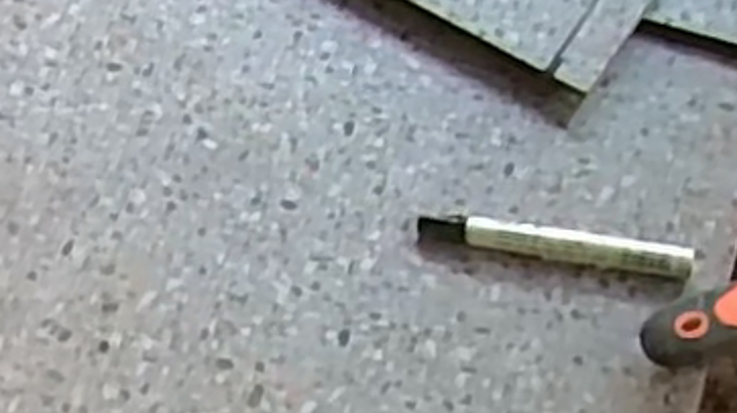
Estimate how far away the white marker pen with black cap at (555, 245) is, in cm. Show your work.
Endpoints: (416, 225), (694, 267)
Physical size ≈ 15.1 cm
Size in pixels = √((694 − 416)² + (267 − 225)²) = 281 px
Focal length ≈ 1260 px
Depth = focal length × physical size ÷ size in pixels = 1260 × 15.1 ÷ 281 = 67.7 cm
